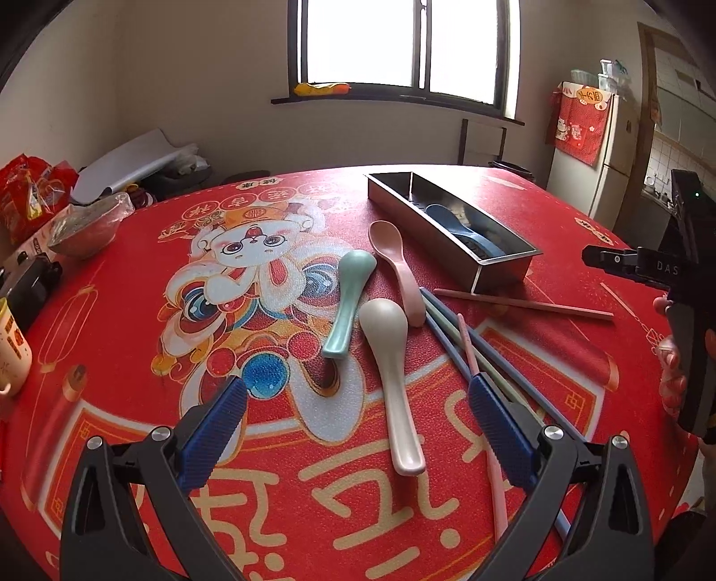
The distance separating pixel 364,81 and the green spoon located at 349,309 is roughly 57.4 inches.
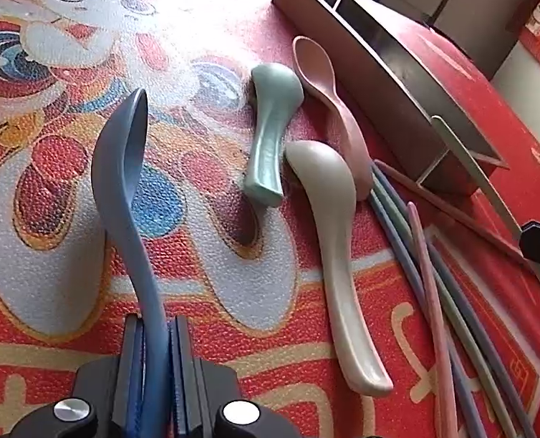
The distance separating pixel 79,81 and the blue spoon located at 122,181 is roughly 4.2 inches.
